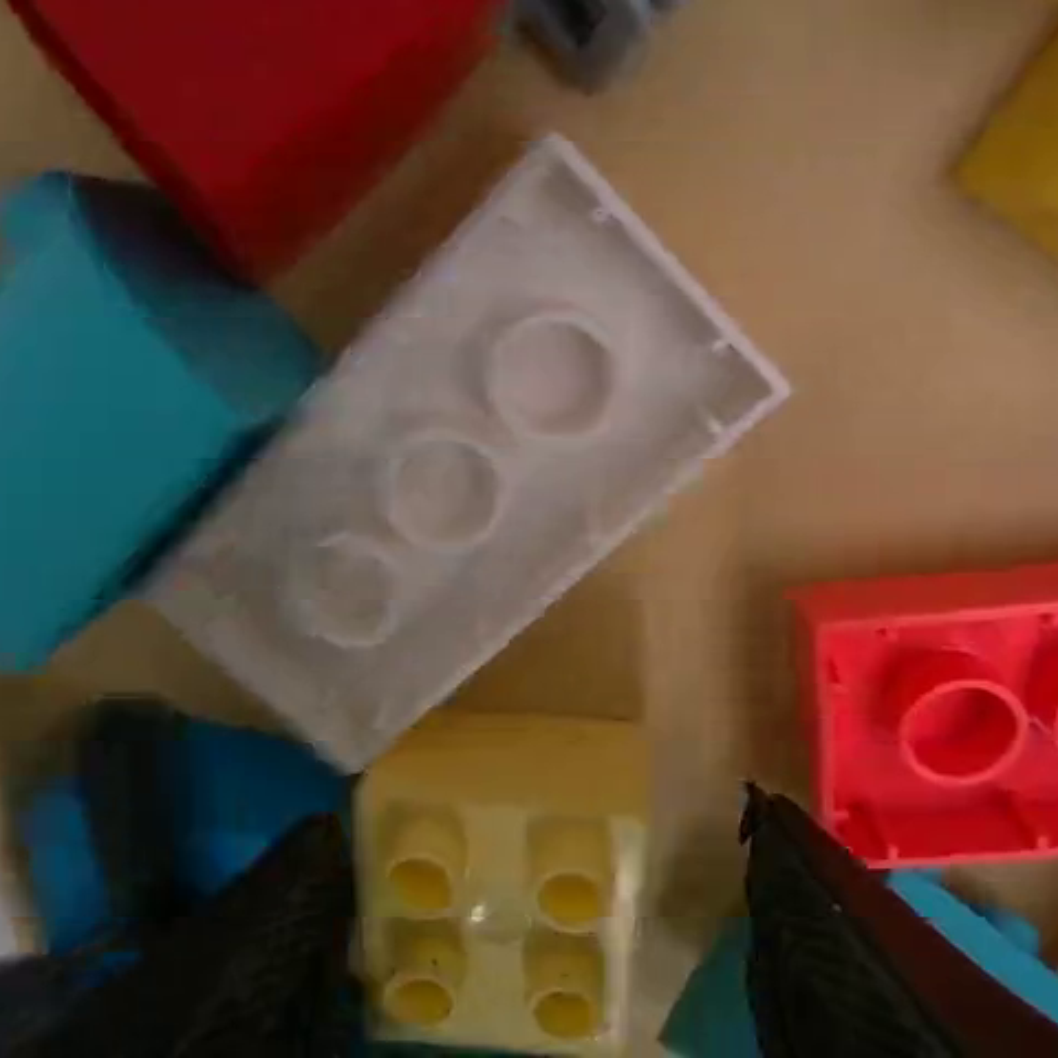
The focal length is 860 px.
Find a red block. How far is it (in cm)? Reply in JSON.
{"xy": [1034, 706], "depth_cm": 9.3}
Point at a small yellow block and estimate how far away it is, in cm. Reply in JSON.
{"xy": [501, 856], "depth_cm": 8.7}
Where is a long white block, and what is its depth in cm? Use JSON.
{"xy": [483, 452], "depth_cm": 8.6}
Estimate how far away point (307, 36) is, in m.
0.064
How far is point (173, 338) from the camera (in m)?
0.071
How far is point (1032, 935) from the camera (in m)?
0.108
